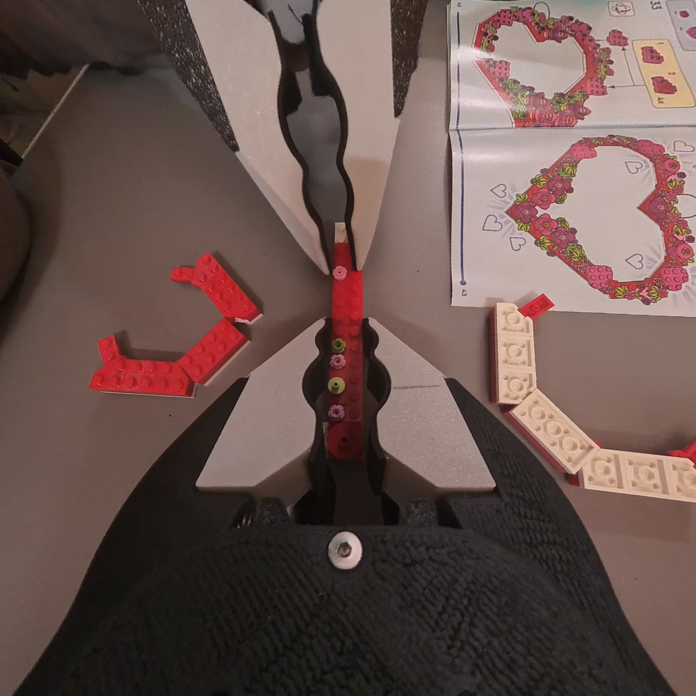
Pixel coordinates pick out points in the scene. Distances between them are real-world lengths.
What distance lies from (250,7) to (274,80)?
18 mm

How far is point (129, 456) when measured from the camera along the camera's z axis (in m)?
0.14

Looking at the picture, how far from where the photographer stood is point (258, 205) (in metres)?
0.18

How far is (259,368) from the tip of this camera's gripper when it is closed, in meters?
0.07

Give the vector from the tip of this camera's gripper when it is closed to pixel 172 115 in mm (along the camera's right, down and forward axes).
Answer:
(-128, -157, 60)

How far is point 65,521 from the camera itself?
0.452 ft

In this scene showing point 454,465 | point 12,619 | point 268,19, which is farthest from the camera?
point 12,619

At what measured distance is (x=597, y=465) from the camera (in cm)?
11.8

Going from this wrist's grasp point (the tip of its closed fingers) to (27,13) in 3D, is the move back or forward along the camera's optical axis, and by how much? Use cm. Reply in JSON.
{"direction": "forward", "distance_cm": 3.6}

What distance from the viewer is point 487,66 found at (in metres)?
0.20

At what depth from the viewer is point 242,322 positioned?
0.16 metres

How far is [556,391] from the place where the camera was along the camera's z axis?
13.9 centimetres

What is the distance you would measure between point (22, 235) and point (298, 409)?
0.23 meters

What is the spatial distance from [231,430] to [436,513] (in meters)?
0.05

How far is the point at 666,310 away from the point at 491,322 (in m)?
0.09

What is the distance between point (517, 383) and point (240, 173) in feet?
0.68

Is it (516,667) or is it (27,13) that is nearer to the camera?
(516,667)

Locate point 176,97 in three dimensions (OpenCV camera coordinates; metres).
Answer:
(-0.128, -0.187, 0.219)

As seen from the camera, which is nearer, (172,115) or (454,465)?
(454,465)

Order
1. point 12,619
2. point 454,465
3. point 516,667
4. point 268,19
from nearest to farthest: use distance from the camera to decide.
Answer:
point 516,667
point 454,465
point 268,19
point 12,619

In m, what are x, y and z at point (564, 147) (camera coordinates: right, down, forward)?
(0.129, -0.120, 0.175)

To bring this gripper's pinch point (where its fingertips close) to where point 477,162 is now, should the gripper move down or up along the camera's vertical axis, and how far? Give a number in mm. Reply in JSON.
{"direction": "up", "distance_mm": 98}

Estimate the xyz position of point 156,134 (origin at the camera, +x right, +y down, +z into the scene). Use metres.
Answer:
(-0.137, -0.153, 0.209)

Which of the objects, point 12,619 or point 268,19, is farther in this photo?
point 12,619

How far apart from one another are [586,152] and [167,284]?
10.17 inches

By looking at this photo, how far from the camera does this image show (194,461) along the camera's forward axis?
69 millimetres

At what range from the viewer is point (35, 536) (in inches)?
5.39
